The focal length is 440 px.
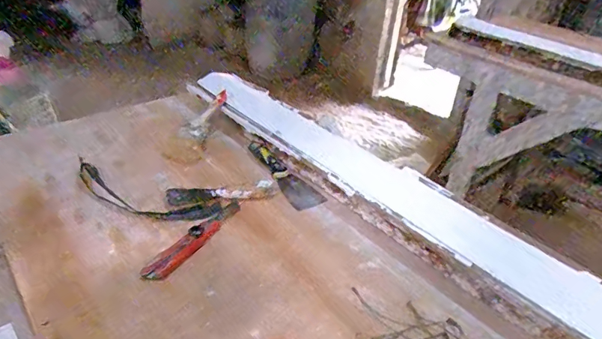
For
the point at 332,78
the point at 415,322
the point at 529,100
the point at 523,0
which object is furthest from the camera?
the point at 332,78

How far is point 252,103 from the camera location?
87.6 cm

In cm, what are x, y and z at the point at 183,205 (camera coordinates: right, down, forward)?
(-18.1, 5.5, 65.6)

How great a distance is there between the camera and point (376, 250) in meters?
0.638

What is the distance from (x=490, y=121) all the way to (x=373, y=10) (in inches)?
60.28

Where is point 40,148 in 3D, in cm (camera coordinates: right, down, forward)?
(-52.5, -4.3, 83.8)

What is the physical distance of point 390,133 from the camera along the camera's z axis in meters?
2.632

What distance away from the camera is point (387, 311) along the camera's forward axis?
54.5 centimetres

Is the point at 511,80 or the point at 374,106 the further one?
the point at 374,106

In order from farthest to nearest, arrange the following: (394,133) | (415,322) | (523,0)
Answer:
(394,133)
(523,0)
(415,322)

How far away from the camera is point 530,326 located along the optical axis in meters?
0.534

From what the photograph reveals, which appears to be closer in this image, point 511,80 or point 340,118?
point 511,80

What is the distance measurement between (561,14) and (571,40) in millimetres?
117

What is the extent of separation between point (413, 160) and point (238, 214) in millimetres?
1886

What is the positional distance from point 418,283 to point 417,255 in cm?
3.8

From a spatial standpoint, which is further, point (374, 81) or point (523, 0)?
point (374, 81)

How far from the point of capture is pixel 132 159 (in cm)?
73.2

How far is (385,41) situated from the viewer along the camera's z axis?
2.784m

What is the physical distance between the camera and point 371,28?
275.2cm

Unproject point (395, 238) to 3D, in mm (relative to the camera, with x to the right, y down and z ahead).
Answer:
(132, 98, 644)

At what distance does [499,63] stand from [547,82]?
5.96 inches

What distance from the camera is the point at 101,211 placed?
64.4 cm

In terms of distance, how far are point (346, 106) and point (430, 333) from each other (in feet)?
7.734
